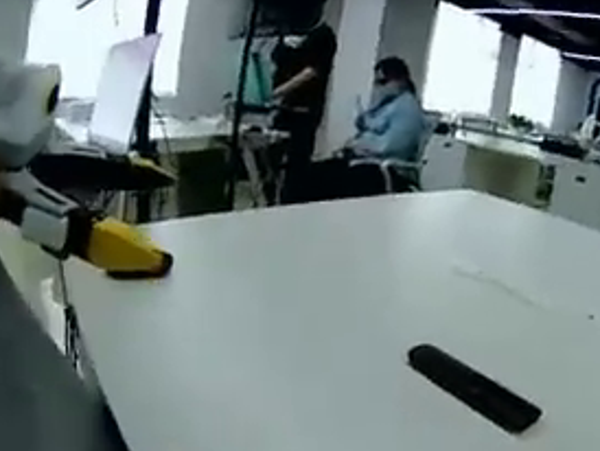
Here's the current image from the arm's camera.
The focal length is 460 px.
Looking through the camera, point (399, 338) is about 51.1 cm away.
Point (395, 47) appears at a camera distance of 405.2 cm.
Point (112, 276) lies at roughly 66.1 cm from the camera.
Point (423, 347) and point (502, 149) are 310.5 cm apart.
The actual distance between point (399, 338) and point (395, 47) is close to 404.0 cm.
